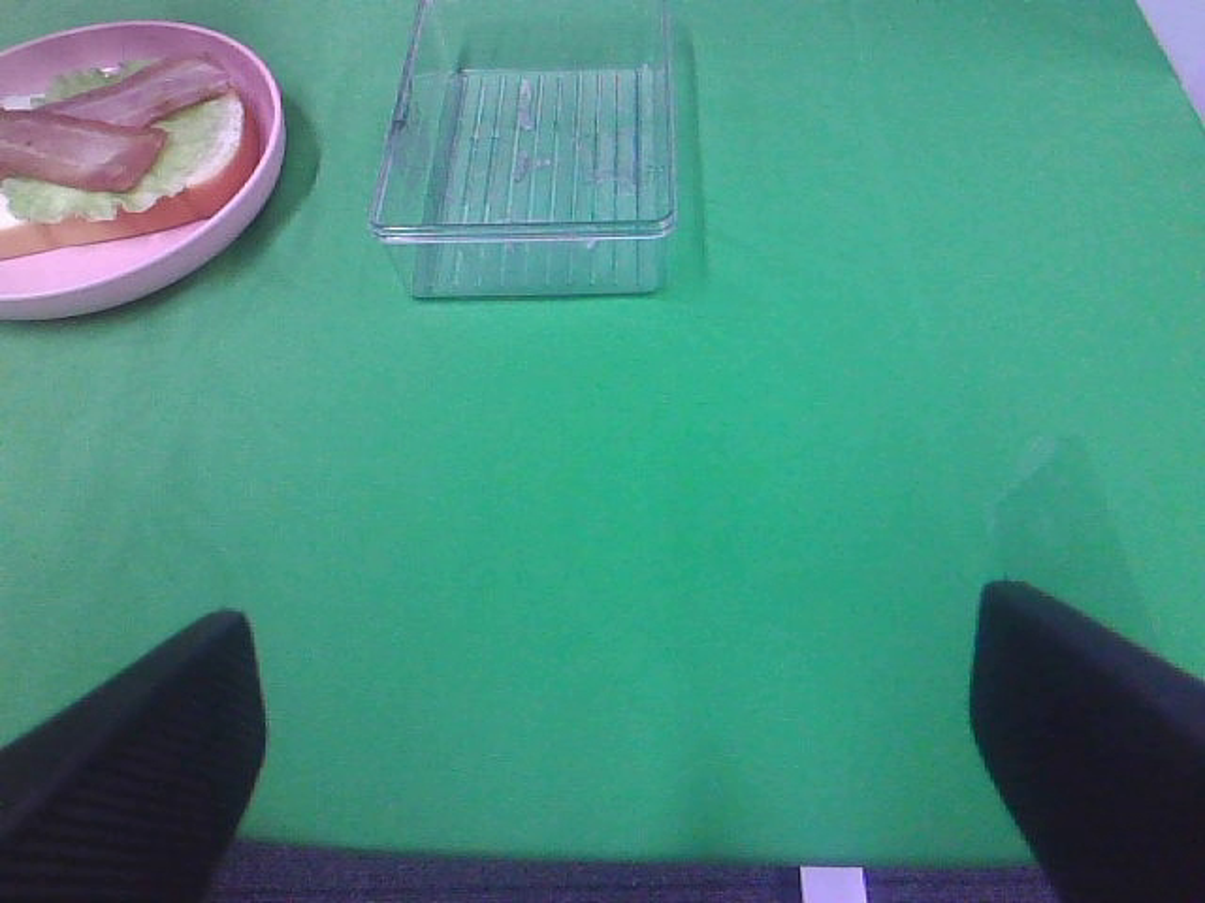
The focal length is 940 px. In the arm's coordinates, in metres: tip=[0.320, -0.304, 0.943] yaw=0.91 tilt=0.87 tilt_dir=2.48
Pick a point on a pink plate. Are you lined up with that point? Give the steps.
Pink plate: at (95, 277)
Spot straight below the gripper: (585, 831)
Offset right in the picture ≈ -0.233 m
Offset up in the picture ≈ 0.249 m
Picture right, in the arm's axes = (cos(yaw), sin(yaw)) = (cos(0.91), sin(0.91)) = (0.614, 0.790)
Picture up, in the arm's axes = (-sin(yaw), cos(yaw)) = (-0.790, 0.614)
Move = offset right × picture right + offset up × picture up = -0.233 × (0.614, 0.790) + 0.249 × (-0.790, 0.614) = (-0.340, -0.031) m
Goal = tip + move = (0.320, -0.304) + (-0.340, -0.031) = (-0.020, -0.335) m
Length of the move = √((-0.340)² + (-0.031)²) = 0.341 m
Lined up (within 0.02 m)? 0.341 ≥ 0.02, so no
